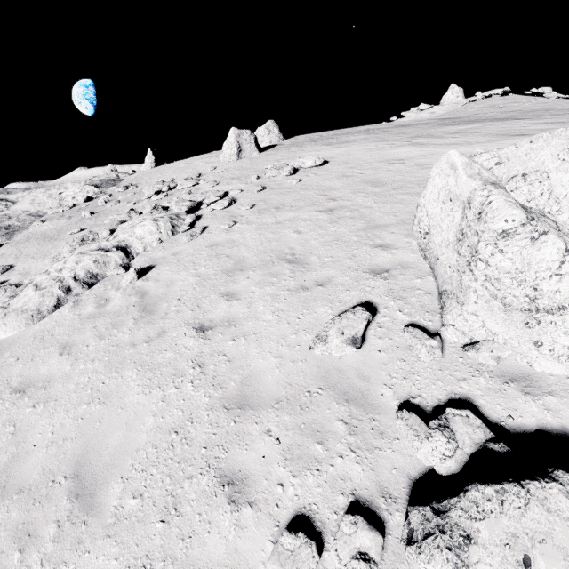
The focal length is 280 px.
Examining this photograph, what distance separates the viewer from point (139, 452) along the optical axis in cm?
449

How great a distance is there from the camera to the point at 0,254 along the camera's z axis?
1459 centimetres

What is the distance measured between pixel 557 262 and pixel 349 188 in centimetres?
893

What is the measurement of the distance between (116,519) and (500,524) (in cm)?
451

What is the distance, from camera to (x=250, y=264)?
27.1 feet

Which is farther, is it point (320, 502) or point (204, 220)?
point (204, 220)

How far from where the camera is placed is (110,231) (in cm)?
1297

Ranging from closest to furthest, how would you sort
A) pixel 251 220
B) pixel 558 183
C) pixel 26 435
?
pixel 26 435 → pixel 558 183 → pixel 251 220

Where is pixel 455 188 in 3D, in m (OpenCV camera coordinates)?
(2.69, -1.50, 4.46)

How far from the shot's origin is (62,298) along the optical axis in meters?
8.85

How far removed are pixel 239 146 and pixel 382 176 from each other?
47.3 ft

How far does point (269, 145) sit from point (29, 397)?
2668 cm

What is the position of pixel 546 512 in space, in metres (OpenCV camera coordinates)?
(2.43, 2.11, 2.64)

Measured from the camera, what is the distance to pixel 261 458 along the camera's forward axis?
4012mm

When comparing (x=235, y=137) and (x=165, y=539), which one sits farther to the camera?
(x=235, y=137)

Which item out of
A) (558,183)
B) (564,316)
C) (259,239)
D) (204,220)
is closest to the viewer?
(564,316)

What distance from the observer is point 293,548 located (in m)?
3.11

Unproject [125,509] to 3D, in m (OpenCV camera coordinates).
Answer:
(-2.17, 3.08, 3.89)

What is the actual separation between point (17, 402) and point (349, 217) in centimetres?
963

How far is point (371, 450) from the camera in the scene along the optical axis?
379 centimetres

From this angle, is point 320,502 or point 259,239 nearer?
point 320,502

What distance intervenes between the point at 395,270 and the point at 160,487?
19.5ft

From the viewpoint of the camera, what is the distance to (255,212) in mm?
11578
